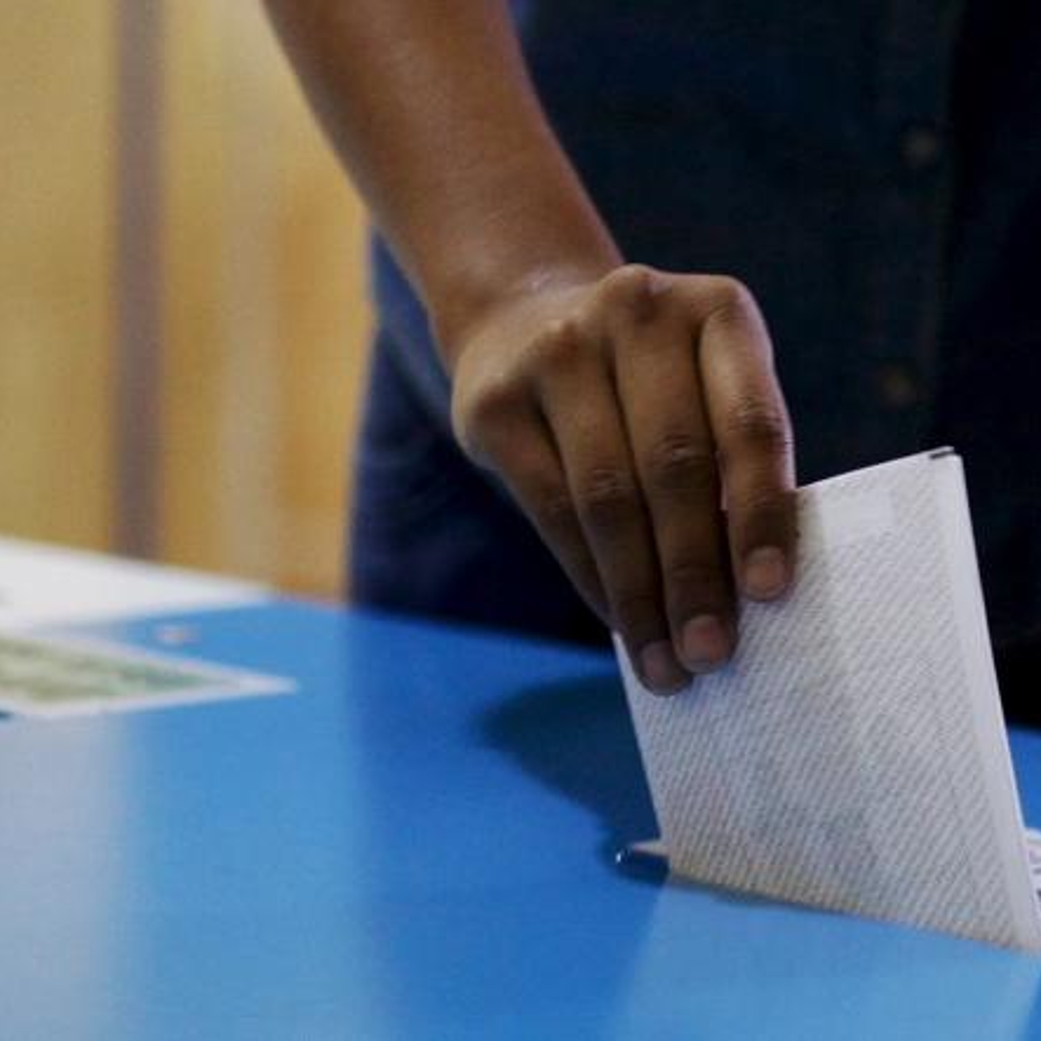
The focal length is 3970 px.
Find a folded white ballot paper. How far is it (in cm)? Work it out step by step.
Position in the image: (856, 727)
Opposite edges: (847, 910), (870, 468)
Size in pixels = √((870 − 847)² + (910 − 468)²) = 443 px
Real size ≈ 12.1 cm
Depth = focal length × real size ÷ size in pixels = 3970 × 12.1 ÷ 443 = 108.4 cm
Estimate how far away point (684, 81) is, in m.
1.518
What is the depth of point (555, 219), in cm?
124.7
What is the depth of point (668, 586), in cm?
111.8
